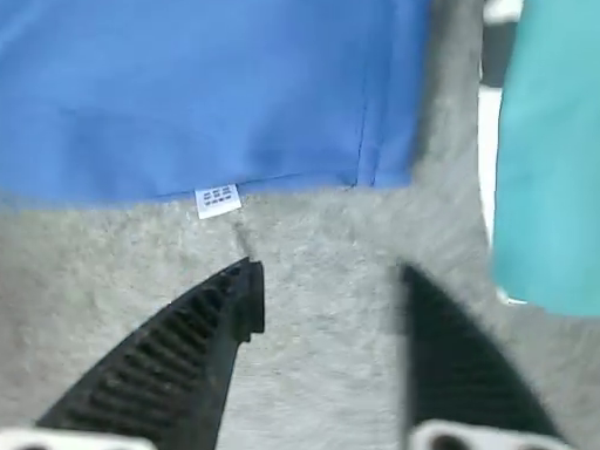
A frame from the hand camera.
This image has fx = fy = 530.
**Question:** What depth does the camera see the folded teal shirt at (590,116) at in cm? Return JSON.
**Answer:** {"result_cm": 14.4}

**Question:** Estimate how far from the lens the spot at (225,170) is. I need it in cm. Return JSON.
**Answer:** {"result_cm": 19.5}

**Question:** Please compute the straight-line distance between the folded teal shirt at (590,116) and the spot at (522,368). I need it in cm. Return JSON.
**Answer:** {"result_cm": 12.8}

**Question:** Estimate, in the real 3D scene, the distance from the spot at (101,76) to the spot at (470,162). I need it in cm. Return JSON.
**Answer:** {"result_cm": 13.2}

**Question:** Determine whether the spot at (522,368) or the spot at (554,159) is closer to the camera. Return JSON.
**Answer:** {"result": "spot at (554,159)"}

